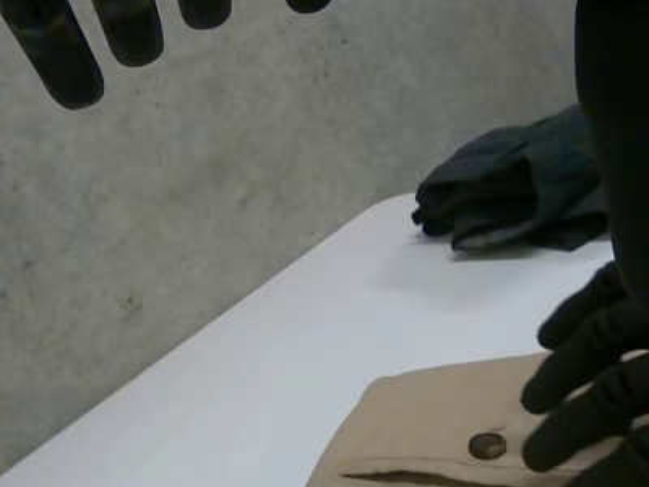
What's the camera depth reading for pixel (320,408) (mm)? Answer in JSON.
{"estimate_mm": 468}

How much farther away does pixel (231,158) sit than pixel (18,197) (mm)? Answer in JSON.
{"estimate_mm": 178}

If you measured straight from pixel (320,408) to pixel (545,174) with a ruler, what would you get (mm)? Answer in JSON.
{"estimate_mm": 262}

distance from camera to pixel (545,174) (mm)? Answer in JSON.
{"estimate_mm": 521}

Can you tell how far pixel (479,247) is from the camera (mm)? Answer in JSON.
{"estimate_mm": 630}

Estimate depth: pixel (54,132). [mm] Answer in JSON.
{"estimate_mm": 681}

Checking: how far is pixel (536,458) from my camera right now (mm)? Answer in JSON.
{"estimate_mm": 261}

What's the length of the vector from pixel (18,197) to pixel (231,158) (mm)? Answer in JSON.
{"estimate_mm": 270}

